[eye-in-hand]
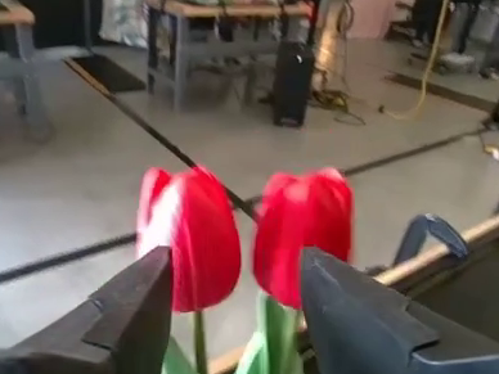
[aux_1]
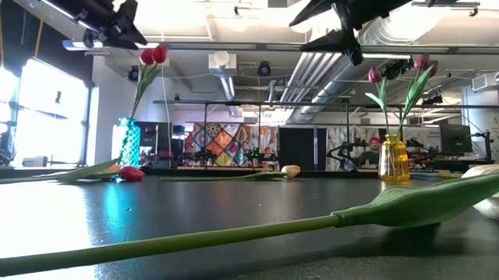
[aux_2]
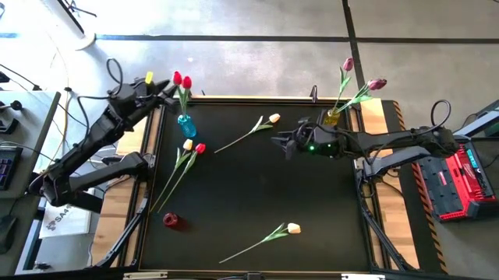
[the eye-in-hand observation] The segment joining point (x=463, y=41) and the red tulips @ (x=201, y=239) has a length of 246.8 in.
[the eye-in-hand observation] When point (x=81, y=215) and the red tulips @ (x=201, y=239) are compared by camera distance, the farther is point (x=81, y=215).
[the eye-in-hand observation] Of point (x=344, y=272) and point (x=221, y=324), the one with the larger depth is point (x=221, y=324).
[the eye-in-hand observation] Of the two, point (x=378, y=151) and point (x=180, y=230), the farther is point (x=378, y=151).
